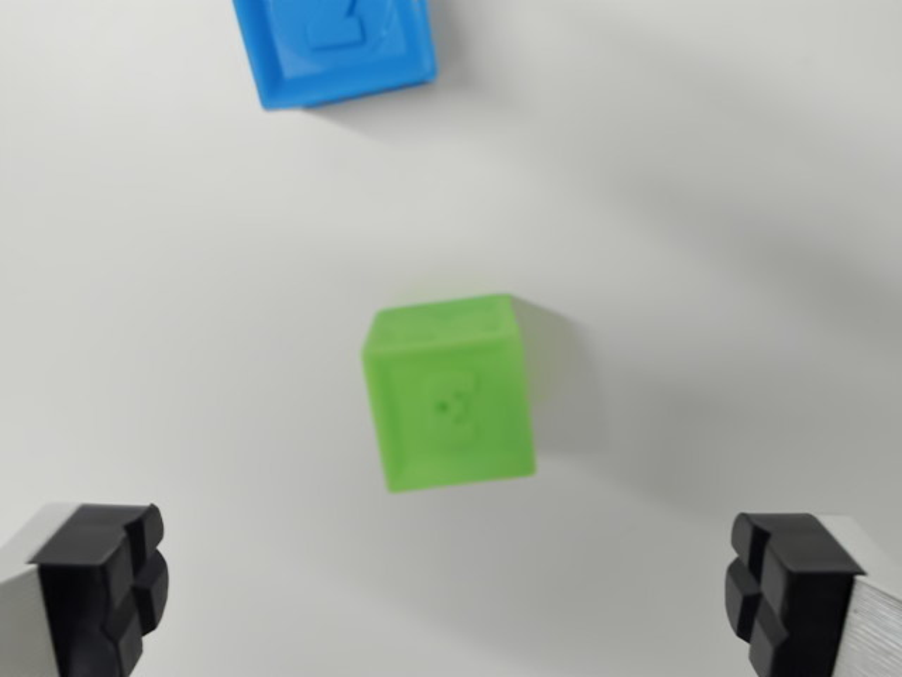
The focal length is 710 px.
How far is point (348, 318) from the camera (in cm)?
28.7
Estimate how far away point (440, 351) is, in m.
0.238
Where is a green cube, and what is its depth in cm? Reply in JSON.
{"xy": [443, 363], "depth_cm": 24.0}
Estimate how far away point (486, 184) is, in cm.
27.2
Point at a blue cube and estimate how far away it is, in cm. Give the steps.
Pixel: (317, 52)
Edges: (248, 54), (433, 54)
Span in pixels = 433 - 248 = 185 px
Real span ≈ 5.4 cm
Depth = focal length * real span / span in pixels = 710 * 5.4 / 185 = 20.7 cm
